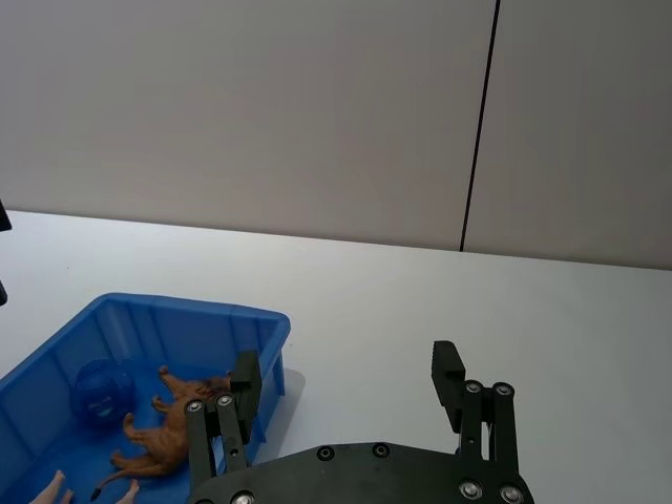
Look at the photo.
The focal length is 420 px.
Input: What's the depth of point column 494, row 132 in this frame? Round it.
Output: about 19 in
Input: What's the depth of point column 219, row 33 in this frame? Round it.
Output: about 20 in
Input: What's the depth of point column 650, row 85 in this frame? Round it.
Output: about 16 in
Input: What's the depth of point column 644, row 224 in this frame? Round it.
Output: about 19 in
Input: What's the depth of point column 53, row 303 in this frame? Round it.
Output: about 19 in
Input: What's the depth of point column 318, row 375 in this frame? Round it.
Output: about 15 in
